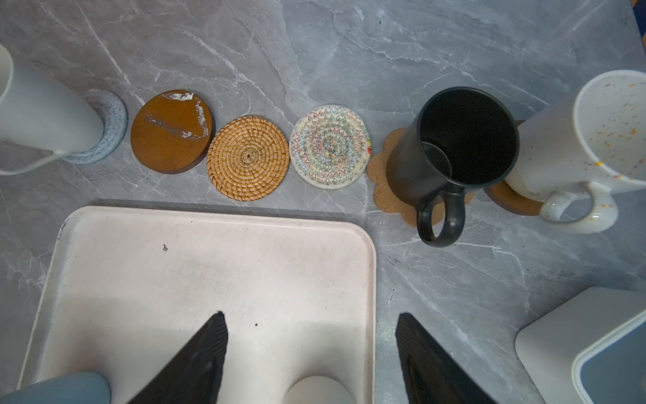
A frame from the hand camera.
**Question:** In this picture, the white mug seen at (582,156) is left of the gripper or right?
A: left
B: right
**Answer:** B

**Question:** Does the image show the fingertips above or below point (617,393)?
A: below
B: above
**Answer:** B

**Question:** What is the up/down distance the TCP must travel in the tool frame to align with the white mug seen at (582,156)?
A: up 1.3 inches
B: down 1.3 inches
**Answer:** A

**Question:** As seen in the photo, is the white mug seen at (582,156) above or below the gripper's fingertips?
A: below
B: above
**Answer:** B

